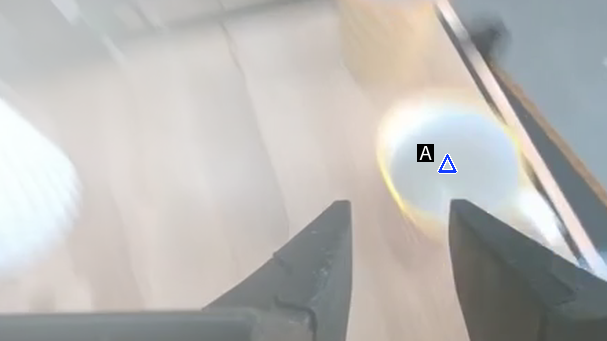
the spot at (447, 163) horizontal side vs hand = right
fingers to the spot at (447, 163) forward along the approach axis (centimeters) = 17.0
